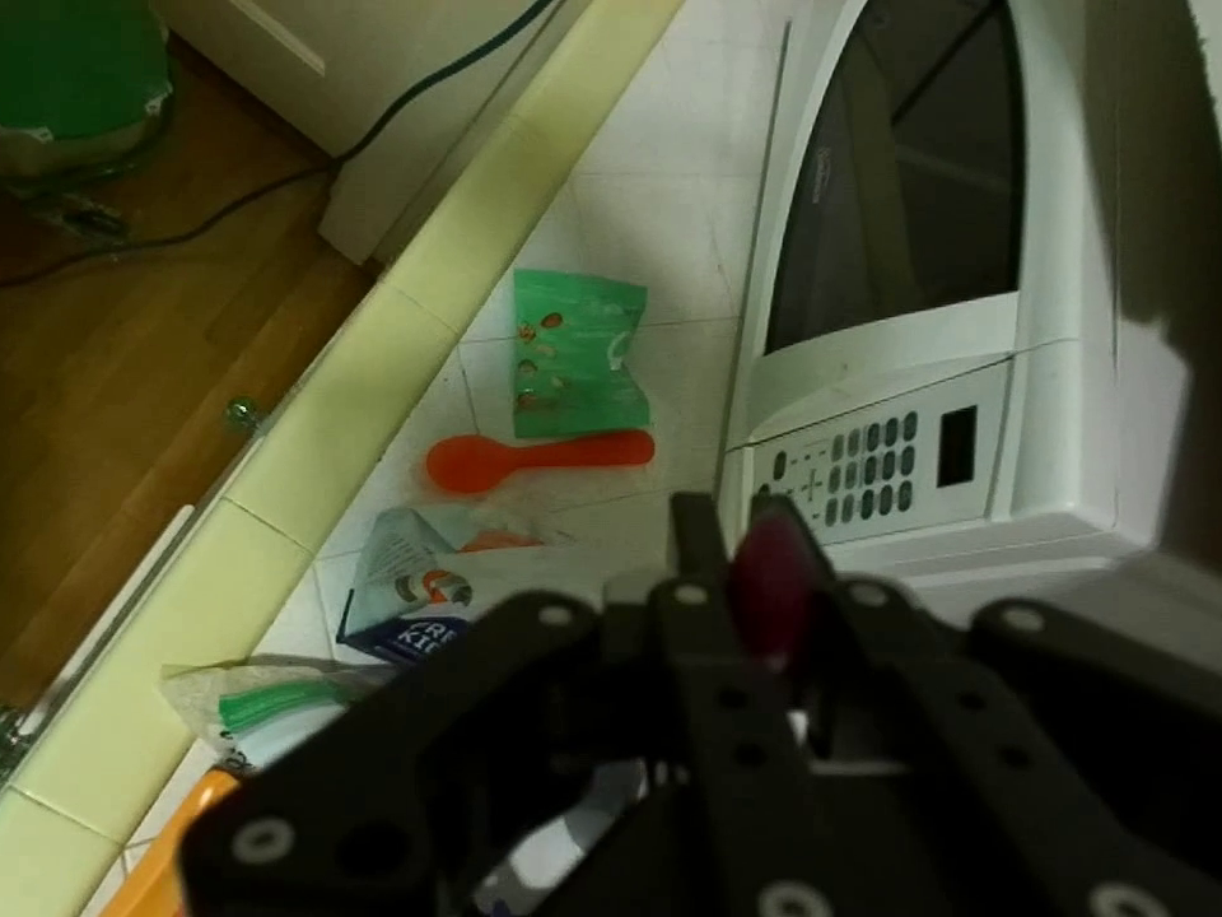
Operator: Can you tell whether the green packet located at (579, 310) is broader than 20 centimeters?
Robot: No
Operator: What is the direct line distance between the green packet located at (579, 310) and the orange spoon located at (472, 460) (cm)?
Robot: 11.7
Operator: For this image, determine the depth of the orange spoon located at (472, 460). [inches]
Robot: 20.9
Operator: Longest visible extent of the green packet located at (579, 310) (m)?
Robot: 0.098
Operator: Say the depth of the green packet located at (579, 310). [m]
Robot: 0.569
